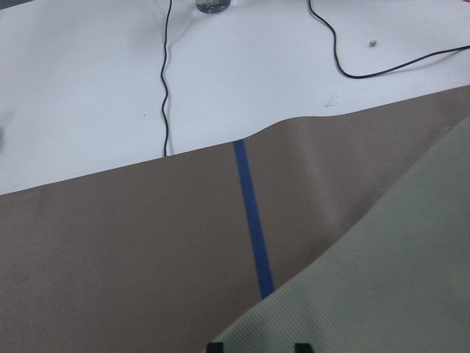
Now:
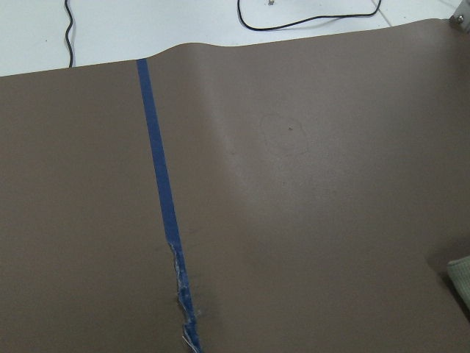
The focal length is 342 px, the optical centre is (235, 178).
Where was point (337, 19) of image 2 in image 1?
[456, 52]
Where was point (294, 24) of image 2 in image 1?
[403, 66]
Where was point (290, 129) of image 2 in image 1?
[429, 221]
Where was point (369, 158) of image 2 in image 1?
out of view
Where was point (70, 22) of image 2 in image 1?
[166, 94]
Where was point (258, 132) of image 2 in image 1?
[385, 226]
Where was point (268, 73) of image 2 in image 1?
[389, 144]
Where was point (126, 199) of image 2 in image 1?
[229, 321]
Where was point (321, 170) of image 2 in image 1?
out of view
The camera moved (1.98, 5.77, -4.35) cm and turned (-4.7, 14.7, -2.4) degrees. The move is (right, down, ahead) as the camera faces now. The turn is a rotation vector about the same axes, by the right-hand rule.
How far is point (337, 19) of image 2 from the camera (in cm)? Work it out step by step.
Match in image 1: (456, 52)
Lens distortion: small
Without the rotation = (456, 52) rotated by (4.7, -14.7, 2.4) degrees = (357, 43)
Parallax in y = 43 - 19 = 24 px
Pixels from centre = 43 - 178 = -135 px
Depth = (focal length × move down - pixels from centre × move ahead) / parallax = (342 × 5.77 - (-135) × (-4.35)) / 24 = (1973.34 - 587.25) / 24 = 1386.09 / 24 = 57.8 cm
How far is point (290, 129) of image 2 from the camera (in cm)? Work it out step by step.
Match in image 1: (429, 221)
Lens distortion: small
Without the rotation = (429, 221) rotated by (4.7, -14.7, 2.4) degrees = (324, 195)
Parallax in y = 195 - 129 = 66 px
Pixels from centre = 195 - 178 = 17 px
Depth = (focal length × move down - pixels from centre × move ahead) / parallax = (342 × 5.77 - 17 × (-4.35)) / 66 = (1973.34 - (-73.95)) / 66 = 2047.29 / 66 = 31.0 cm
